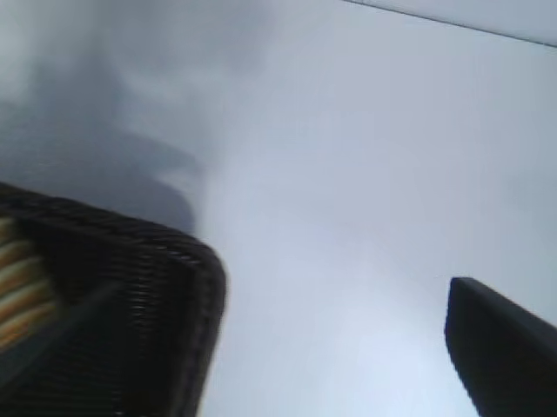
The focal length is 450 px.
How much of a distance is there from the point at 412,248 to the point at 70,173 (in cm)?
30.3

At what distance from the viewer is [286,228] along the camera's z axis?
0.39 meters

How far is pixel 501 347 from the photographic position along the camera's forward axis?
9.2cm

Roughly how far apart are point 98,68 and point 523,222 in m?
0.40

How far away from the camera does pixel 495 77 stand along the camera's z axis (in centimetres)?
41.4

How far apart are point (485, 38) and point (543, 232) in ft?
0.61

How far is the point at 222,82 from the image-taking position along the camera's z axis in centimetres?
40.1

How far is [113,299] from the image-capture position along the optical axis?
0.365ft

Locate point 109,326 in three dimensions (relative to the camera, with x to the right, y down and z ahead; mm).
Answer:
(-42, 31, 109)

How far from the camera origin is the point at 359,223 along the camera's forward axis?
39.3 centimetres

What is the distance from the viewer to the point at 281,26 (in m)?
0.41

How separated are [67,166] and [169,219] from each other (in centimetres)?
9.8

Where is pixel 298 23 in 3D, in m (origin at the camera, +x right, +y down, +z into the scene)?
(0.016, -0.162, 0.413)

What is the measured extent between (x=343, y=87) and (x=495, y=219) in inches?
7.07

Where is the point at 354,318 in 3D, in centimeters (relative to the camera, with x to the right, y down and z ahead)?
(6.3, 10.3, 38.4)

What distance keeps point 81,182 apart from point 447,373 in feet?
1.16

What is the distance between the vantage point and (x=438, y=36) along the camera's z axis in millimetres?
416

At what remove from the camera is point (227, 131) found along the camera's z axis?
39.8cm
